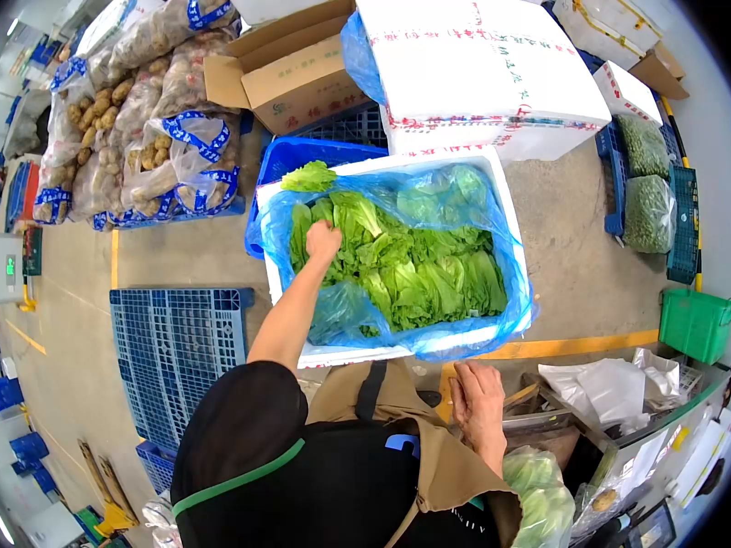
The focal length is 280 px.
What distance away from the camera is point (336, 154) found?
0.98m

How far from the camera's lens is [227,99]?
746 millimetres

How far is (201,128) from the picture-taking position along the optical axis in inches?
34.03

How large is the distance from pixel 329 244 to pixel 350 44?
47.1 centimetres

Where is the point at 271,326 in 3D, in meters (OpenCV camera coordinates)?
(-0.137, 0.078, 0.392)

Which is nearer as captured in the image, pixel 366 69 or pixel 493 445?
pixel 493 445

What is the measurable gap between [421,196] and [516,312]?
1.187ft

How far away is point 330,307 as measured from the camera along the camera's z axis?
0.71 meters

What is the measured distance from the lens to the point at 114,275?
4.871 ft

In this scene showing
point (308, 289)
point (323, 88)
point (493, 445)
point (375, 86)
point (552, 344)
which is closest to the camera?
point (493, 445)

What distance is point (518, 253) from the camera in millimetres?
579

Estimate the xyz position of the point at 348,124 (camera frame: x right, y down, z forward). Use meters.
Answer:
(-0.066, -0.674, 1.142)

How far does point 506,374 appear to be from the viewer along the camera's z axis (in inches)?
49.13

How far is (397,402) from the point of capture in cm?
43.0

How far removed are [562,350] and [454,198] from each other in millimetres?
1165

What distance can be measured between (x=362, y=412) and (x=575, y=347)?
4.725ft

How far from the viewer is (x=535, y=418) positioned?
762 mm

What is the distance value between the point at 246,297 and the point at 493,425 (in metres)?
1.17

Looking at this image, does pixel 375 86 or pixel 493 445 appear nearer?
pixel 493 445

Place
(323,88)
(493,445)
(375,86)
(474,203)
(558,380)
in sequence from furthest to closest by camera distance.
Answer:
(558,380)
(323,88)
(474,203)
(375,86)
(493,445)

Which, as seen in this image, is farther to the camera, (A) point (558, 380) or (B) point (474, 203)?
(A) point (558, 380)

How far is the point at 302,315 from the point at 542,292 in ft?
4.34

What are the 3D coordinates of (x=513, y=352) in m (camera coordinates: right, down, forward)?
(0.754, 0.391, 1.242)
